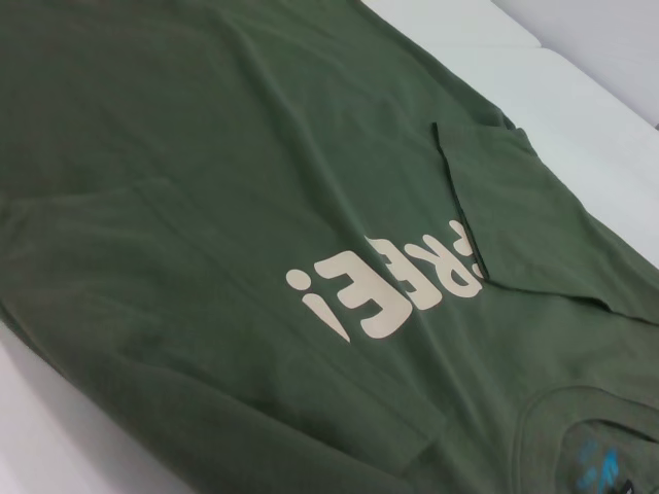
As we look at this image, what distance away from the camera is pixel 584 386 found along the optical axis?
0.358m

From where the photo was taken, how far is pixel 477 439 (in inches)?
11.68

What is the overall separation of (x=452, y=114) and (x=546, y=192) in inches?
4.19

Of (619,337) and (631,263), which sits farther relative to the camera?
(631,263)

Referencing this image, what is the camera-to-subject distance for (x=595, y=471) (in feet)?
1.019

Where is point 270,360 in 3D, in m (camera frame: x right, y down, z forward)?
(-0.023, 0.048, 0.274)

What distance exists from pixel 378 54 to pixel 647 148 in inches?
14.09

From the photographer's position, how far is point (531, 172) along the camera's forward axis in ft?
1.695

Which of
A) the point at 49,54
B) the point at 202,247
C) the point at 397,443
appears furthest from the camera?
the point at 49,54

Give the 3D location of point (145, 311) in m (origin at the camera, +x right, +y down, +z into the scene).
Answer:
(-0.075, 0.026, 0.266)

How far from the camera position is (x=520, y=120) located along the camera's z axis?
0.615m

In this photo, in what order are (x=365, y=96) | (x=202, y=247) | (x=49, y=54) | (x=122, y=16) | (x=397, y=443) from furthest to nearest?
(x=365, y=96)
(x=122, y=16)
(x=49, y=54)
(x=202, y=247)
(x=397, y=443)

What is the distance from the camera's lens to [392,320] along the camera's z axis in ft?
1.076

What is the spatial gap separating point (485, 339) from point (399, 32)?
1.262 ft

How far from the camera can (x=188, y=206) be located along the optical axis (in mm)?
326

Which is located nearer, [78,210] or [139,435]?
[139,435]

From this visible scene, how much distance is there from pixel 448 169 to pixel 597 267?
0.130 metres

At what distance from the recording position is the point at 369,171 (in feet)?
1.401

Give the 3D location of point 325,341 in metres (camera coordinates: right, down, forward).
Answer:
(0.002, 0.043, 0.296)

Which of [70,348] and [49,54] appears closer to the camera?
[70,348]

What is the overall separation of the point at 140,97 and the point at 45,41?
0.066 m

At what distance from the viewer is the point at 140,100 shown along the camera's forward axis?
14.80 inches

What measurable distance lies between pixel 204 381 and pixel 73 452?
0.175 ft
